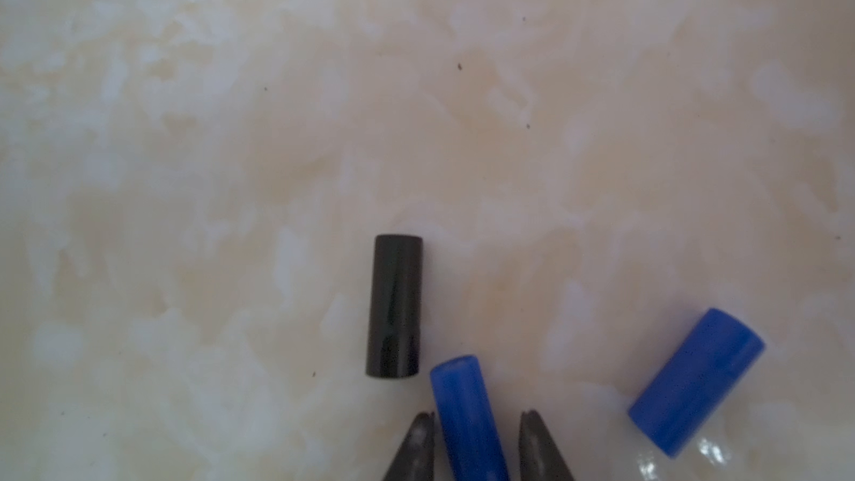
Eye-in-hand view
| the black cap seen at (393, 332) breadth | 1.3 centimetres. |
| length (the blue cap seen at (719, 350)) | 3.4 centimetres. |
